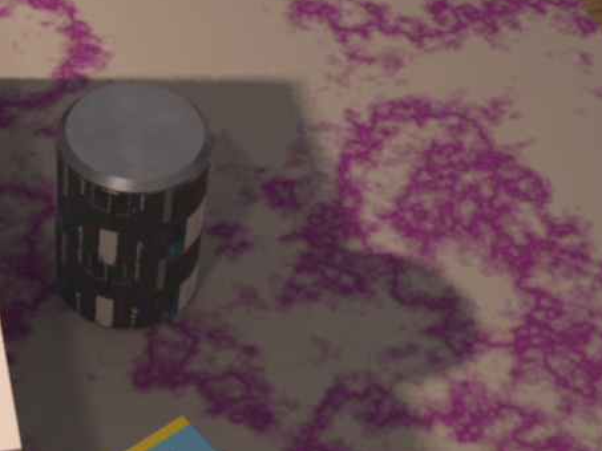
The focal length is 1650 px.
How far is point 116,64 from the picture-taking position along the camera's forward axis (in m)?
0.973

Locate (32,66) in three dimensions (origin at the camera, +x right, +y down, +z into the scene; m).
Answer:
(-0.157, -0.093, 0.963)

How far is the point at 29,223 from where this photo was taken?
2.889 feet

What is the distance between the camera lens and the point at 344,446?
808 millimetres

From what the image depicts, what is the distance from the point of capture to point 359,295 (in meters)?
0.875

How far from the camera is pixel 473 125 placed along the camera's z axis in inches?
38.40

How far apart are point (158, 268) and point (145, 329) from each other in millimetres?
49

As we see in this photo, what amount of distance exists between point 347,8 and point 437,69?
7.4 centimetres

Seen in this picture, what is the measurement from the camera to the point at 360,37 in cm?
101.6

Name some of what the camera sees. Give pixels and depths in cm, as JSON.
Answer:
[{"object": "can", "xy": [129, 203], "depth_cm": 76.6}]

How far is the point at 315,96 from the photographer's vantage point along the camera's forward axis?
97.6cm

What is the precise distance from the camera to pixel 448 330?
866 millimetres

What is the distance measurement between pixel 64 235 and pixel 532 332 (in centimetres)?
25.3

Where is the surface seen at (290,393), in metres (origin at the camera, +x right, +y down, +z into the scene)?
(-0.005, 0.084, 0.826)
